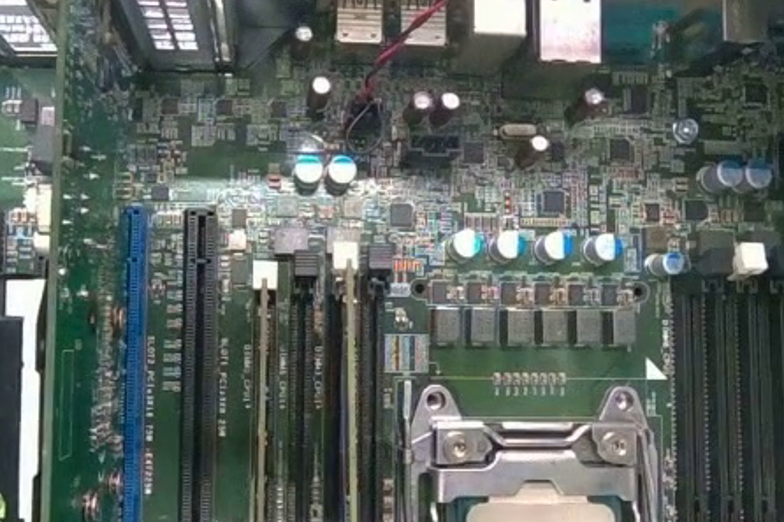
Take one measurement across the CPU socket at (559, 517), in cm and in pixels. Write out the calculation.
True span: about 7.4 cm
Edge pixels: (407, 514), (661, 519)
Span in pixels = sqrt((661 - 407)^2 + (519 - 514)^2) = 254 px
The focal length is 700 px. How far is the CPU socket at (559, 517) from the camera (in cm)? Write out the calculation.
Distance from the camera = focal length * true span / span in pixels = 700 * 7.4 / 254 = 20.4 cm
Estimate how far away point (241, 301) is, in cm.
20.1
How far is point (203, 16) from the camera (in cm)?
17.3
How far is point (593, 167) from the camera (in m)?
0.209
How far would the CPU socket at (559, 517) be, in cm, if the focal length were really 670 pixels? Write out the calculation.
Distance from the camera = focal length * true span / span in pixels = 670 * 7.4 / 254 = 19.5 cm
